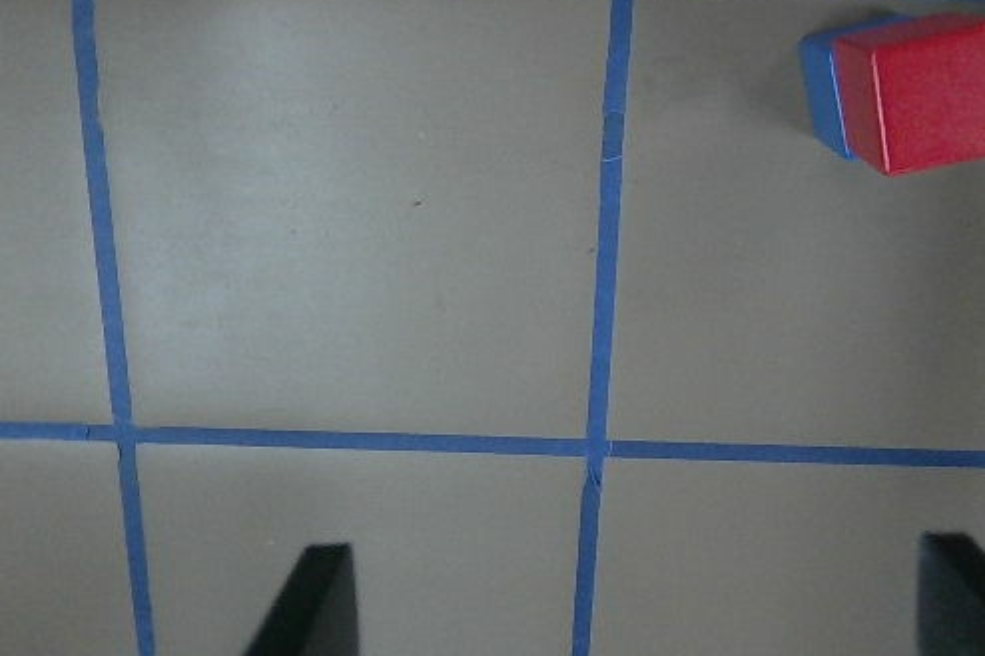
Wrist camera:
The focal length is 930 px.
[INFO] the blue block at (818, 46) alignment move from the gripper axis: right by 97 millimeters, up by 107 millimeters
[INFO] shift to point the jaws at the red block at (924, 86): right by 122 millimeters, up by 88 millimeters
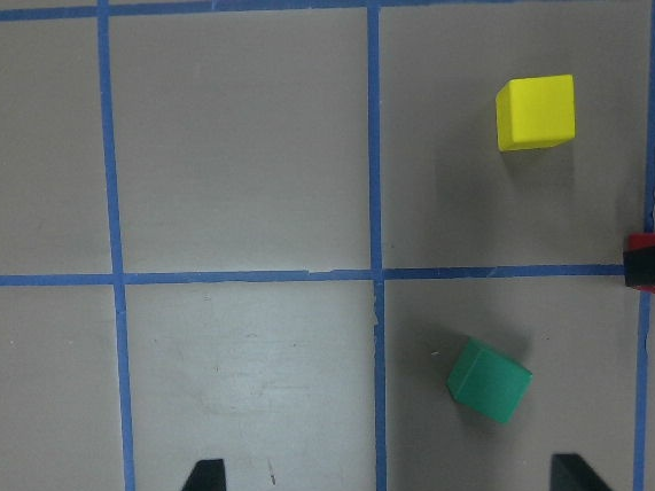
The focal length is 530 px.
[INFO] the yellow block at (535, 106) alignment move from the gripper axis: right by 135 millimeters, up by 161 millimeters
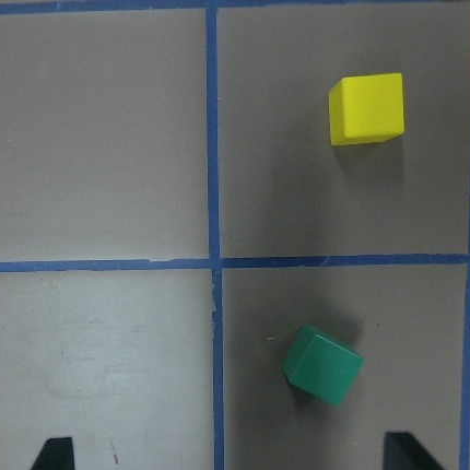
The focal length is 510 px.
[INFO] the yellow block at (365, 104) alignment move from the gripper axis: right by 133 millimeters, up by 158 millimeters
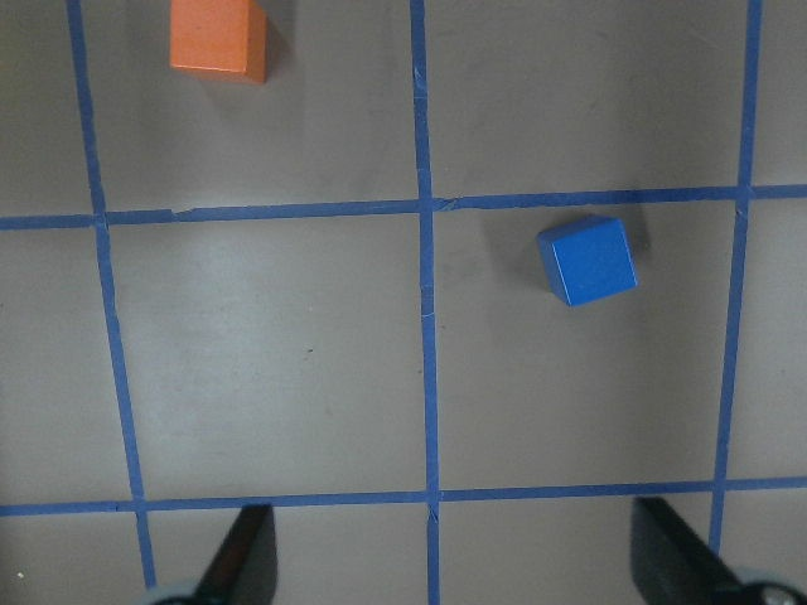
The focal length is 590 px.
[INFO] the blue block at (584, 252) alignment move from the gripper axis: right by 107 millimeters, up by 65 millimeters
